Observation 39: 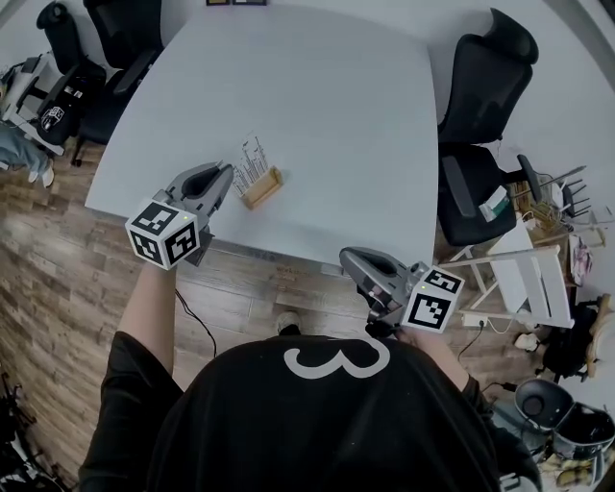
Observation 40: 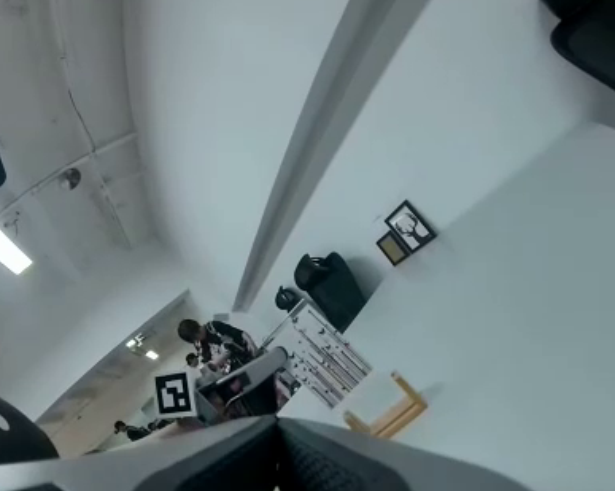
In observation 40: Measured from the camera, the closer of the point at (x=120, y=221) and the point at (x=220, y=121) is the point at (x=220, y=121).
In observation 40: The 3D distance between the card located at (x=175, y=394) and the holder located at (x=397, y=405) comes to 0.3 meters.
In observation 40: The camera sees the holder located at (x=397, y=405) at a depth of 0.3 meters.
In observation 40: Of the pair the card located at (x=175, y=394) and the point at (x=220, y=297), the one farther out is the point at (x=220, y=297).
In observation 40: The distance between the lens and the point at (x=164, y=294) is 2.7 meters.
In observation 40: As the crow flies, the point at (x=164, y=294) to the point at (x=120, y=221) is 1.0 meters.
